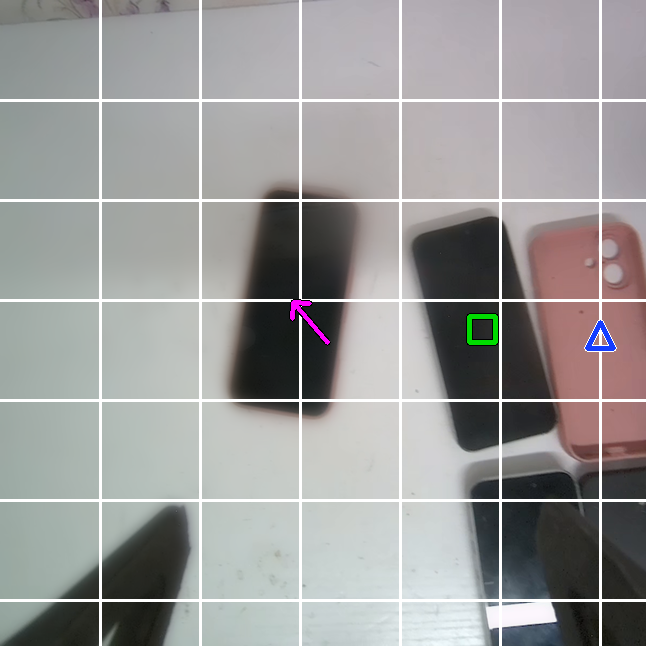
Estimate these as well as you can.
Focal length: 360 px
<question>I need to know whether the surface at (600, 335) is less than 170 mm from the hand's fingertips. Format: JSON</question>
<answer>{"estimate": false}</answer>
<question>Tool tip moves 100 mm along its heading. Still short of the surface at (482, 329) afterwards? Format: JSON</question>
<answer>{"estimate": true}</answer>
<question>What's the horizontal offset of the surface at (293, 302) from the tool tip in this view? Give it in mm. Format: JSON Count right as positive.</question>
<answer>{"right_mm": -52}</answer>
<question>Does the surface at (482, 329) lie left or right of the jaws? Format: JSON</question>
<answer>{"estimate": "right"}</answer>
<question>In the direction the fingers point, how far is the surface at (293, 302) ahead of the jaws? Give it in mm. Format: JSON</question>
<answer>{"estimate_mm": 172}</answer>
